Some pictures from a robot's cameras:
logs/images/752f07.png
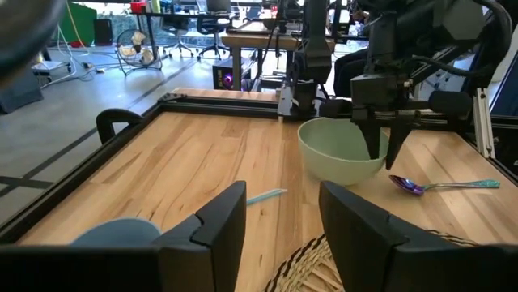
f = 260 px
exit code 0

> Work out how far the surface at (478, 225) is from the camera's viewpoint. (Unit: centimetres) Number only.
37.4
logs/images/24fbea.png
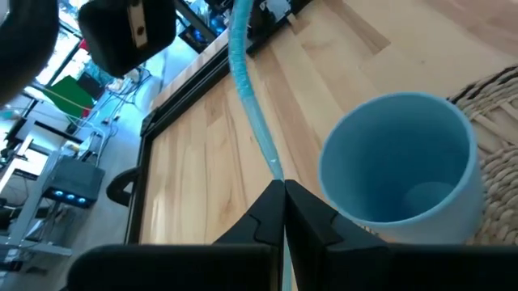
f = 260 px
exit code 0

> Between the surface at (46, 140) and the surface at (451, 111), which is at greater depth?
surface at (46, 140)
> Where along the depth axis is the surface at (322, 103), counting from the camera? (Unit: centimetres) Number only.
34.1
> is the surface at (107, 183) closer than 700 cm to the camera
Yes.
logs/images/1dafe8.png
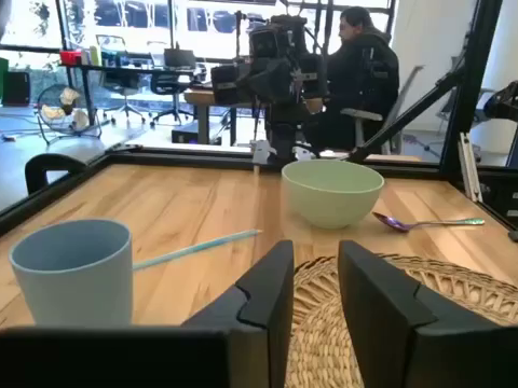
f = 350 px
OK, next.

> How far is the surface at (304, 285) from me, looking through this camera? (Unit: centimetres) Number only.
39.5
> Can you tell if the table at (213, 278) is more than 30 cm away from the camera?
Yes.
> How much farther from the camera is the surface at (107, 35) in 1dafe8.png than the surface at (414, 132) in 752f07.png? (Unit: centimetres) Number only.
368.6
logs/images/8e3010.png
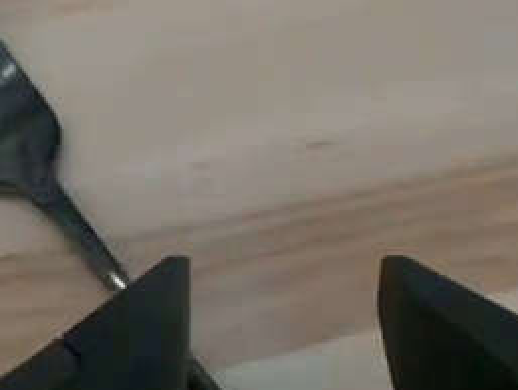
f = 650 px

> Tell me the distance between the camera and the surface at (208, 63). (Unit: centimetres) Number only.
15.3
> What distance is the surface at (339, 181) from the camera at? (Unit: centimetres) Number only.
14.7
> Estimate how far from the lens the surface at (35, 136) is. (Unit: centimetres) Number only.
14.0
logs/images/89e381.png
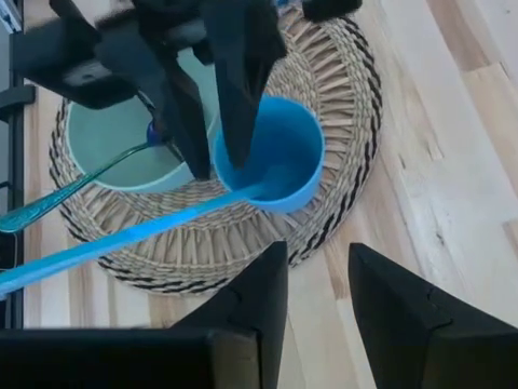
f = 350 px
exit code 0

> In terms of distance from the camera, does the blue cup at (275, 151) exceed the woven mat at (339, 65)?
No.
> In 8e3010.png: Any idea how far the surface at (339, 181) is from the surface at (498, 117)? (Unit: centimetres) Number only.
4.3
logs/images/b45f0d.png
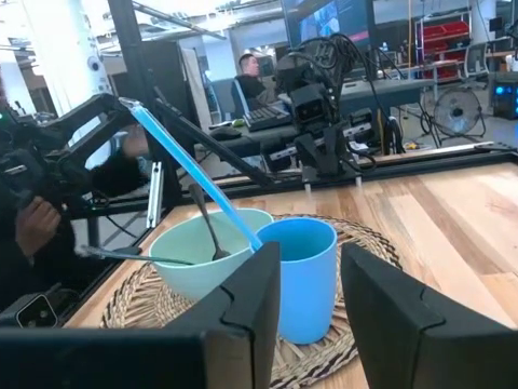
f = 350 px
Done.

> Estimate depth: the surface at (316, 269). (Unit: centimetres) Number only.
27.9
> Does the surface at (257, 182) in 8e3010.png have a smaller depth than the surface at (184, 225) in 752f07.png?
No.
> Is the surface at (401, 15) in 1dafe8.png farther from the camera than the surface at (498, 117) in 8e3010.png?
Yes.
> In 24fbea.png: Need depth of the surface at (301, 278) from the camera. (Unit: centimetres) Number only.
7.9
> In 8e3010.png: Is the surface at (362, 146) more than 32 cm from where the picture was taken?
No.
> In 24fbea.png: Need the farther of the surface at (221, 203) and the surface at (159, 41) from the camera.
surface at (221, 203)
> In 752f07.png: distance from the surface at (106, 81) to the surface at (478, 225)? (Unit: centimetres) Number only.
428.3
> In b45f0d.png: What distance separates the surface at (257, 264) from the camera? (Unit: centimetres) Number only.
8.8
